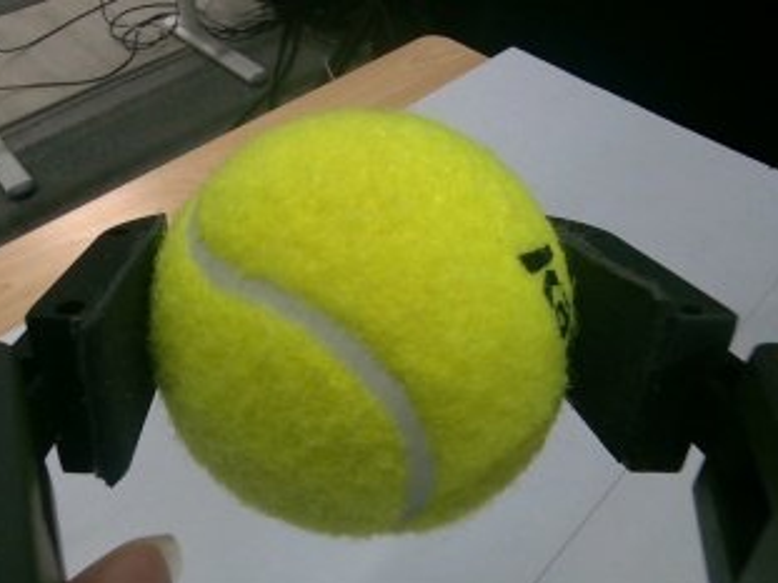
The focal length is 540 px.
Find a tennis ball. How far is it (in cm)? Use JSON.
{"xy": [363, 291], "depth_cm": 7.2}
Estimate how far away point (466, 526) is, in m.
0.262
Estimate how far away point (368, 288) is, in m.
0.072
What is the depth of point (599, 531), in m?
0.261
